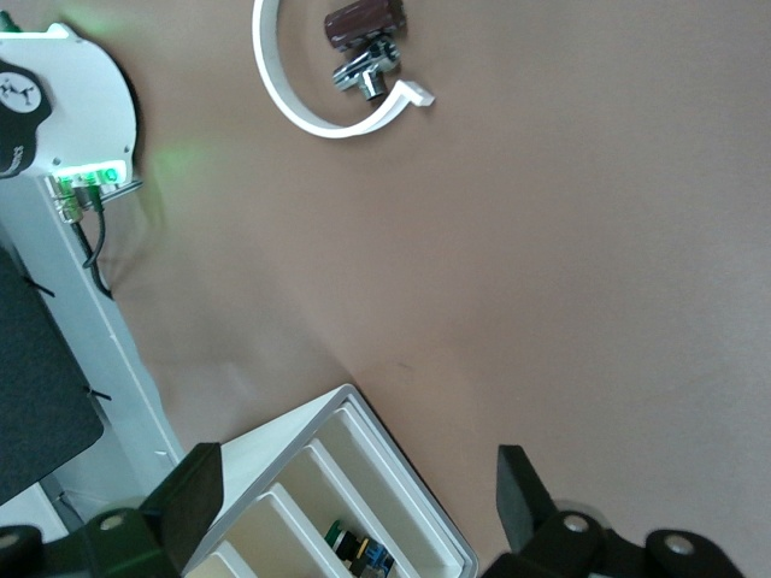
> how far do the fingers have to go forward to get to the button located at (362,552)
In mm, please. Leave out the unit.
311
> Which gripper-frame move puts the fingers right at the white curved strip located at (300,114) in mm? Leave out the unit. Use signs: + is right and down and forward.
(-72, -204, 286)
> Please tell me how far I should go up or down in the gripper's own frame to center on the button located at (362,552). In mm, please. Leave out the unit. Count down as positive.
241
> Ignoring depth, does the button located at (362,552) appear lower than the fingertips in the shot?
yes
